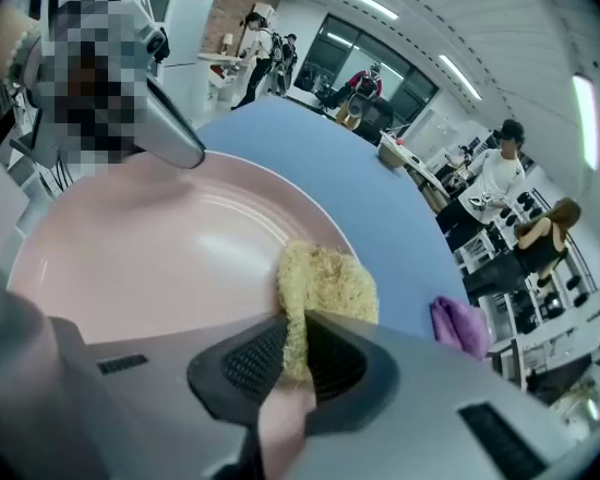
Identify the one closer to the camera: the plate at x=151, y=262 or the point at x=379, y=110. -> The plate at x=151, y=262
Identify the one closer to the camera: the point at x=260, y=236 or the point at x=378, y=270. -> The point at x=260, y=236
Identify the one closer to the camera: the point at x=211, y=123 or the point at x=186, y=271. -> The point at x=186, y=271
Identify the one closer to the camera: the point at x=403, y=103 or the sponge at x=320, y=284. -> The sponge at x=320, y=284
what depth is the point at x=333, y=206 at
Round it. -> 0.21 m
